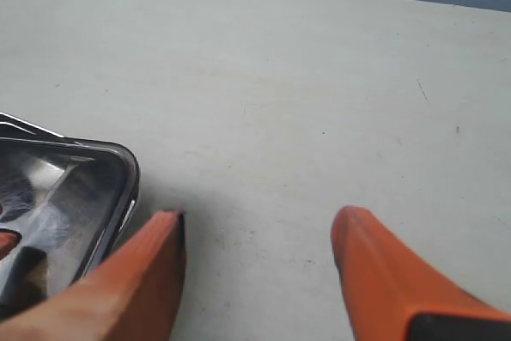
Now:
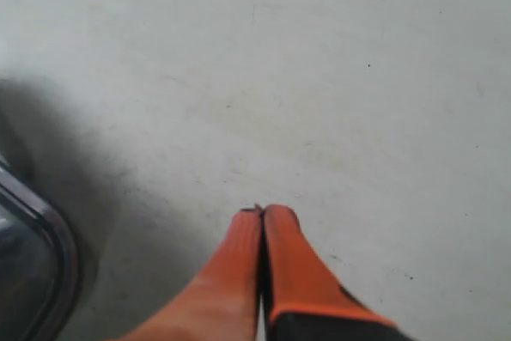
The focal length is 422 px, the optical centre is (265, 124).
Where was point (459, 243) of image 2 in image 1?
hidden
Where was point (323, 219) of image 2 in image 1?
[299, 235]
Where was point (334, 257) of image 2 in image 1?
[309, 261]
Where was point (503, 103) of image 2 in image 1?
[416, 149]
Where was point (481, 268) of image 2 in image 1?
hidden
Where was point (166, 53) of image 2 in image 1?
[188, 138]
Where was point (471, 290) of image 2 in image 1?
hidden
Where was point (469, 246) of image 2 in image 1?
[406, 245]
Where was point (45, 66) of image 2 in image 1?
hidden
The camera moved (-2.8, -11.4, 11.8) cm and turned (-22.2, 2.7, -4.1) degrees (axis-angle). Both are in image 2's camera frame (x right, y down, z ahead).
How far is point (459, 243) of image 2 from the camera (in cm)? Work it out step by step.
Same point in image 1: hidden, so can't triangulate
Estimated depth ≈ 27.3 cm
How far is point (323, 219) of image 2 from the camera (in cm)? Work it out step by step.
Same point in image 1: (299, 235)
Lens distortion: small
With the camera's turn undone = (299, 235) rotated by (22.2, -2.7, 4.1) degrees = (276, 70)
Parallax in y = 70 − 219 = -149 px
Pixels from centre = 70 − 124 = -54 px
Depth = (focal length × move down − pixels from centre × move ahead) ÷ parallax = (422 × (-11.4) − (-54) × 11.8) ÷ (-149) = (-4810.8 − (-637.2)) ÷ (-149) = -4173.6 ÷ (-149) = 28.0 cm
